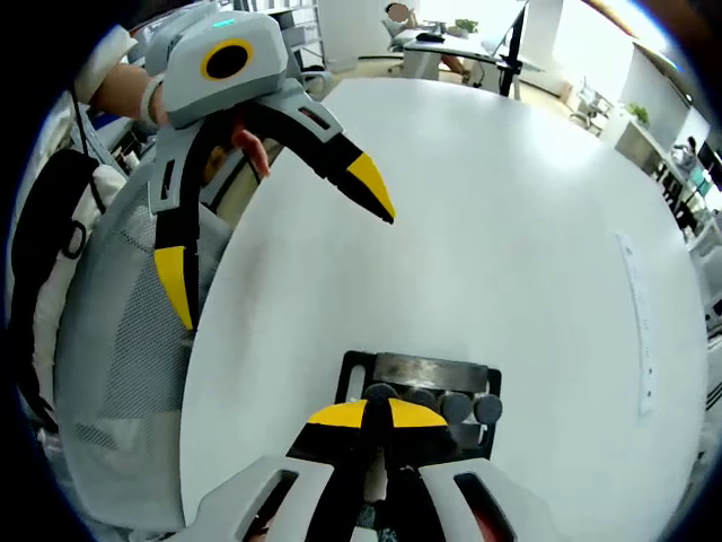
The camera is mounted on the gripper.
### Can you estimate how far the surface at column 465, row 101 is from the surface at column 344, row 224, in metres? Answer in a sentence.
The direct distance between the surface at column 344, row 224 and the surface at column 465, row 101 works out to 0.446 m.

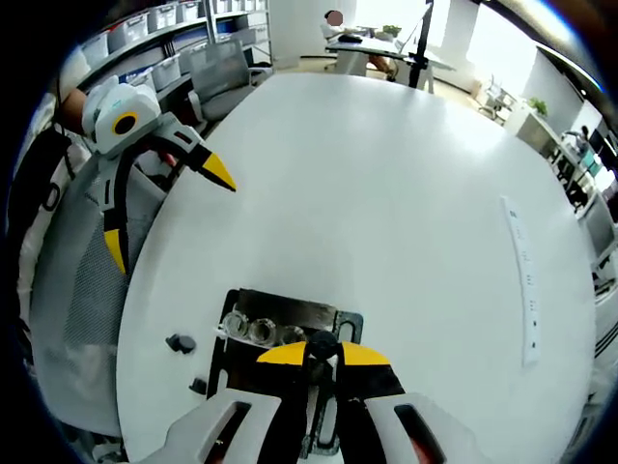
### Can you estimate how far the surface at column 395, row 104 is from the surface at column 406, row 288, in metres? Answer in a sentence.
The direct distance between the surface at column 406, row 288 and the surface at column 395, row 104 works out to 0.440 m.

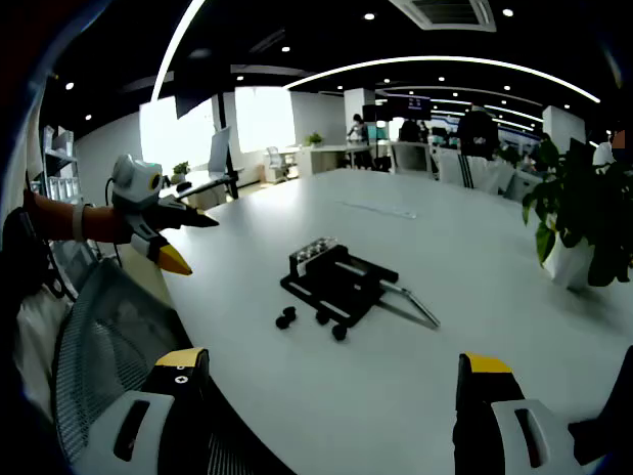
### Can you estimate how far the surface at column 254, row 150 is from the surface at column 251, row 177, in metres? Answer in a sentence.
The direct distance between the surface at column 251, row 177 and the surface at column 254, row 150 works out to 0.657 m.

